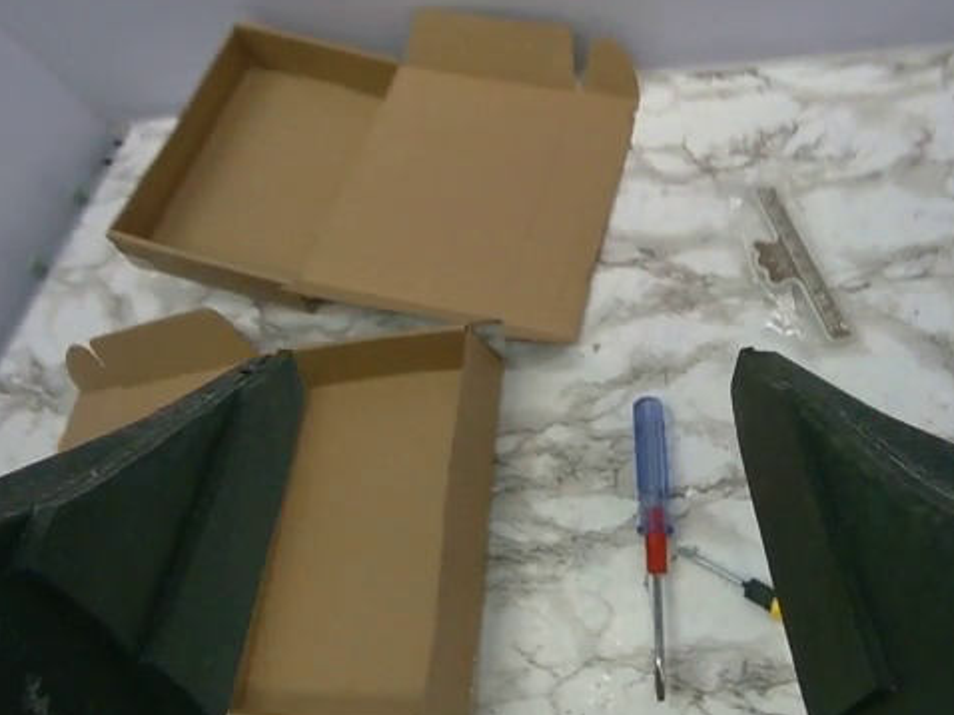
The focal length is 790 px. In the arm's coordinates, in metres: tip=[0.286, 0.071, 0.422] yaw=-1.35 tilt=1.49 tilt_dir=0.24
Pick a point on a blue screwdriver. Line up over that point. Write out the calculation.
Blue screwdriver: at (649, 412)
Going straight down, the gripper lands at: (735, 675)
Gap right in the image ≈ -0.033 m
Gap up in the image ≈ 0.167 m
Image right, in the arm's axes = (cos(yaw), sin(yaw)) = (cos(-1.35), sin(-1.35)) = (0.219, -0.976)
Image up, in the arm's axes = (-sin(yaw), cos(yaw)) = (0.976, 0.219)
Move = gap right × image right + gap up × image up = -0.033 × (0.219, -0.976) + 0.167 × (0.976, 0.219) = (0.156, 0.069) m
New position = tip + move = (0.286, 0.071) + (0.156, 0.069) = (0.442, 0.140) m
Length of the move = √(0.156² + 0.069²) = 0.171 m
Lined up to begin with (within 0.02 m)? 0.171 ≥ 0.02, so no
